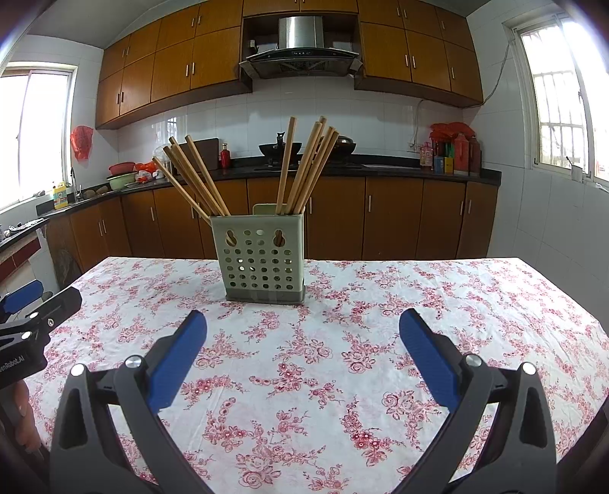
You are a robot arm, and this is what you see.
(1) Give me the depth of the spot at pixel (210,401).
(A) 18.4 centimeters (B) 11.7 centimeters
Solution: (A)
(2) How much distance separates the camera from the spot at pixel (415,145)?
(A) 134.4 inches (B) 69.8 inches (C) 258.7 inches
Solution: (B)
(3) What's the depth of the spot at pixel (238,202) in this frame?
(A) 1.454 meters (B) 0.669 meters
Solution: (A)
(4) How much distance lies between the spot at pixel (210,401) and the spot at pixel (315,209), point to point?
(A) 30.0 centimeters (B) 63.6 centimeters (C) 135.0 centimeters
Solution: (C)
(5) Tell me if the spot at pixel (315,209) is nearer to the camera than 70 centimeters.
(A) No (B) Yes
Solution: (A)
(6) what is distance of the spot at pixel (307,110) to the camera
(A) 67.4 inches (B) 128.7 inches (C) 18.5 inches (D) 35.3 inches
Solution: (A)
